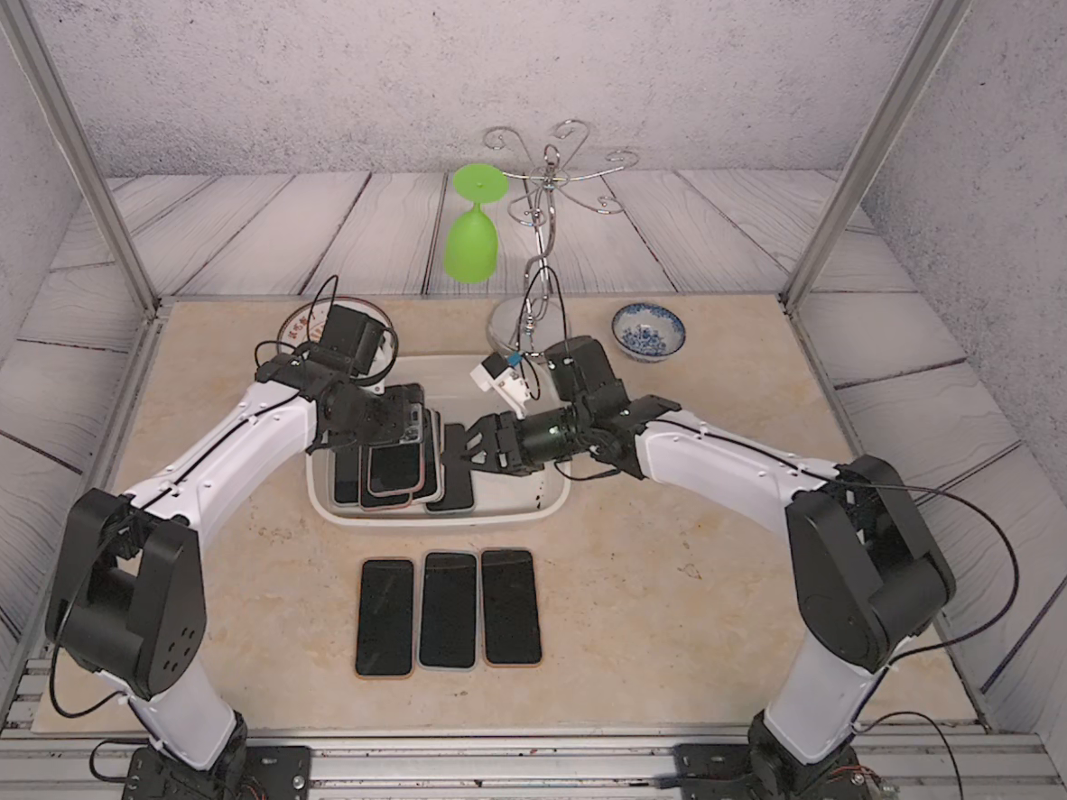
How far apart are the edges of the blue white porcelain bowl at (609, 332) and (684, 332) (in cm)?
12.2
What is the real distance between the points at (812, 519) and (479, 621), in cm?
48.4
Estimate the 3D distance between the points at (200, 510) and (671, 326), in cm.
87.0
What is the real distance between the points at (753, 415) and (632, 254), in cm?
34.0
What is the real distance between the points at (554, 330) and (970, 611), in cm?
68.6
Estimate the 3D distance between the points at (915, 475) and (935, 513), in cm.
6.0
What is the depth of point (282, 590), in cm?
90.1
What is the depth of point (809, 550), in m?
0.48
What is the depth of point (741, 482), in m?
0.56
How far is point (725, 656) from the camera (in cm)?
83.9
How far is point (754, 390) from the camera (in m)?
1.11
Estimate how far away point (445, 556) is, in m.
0.91
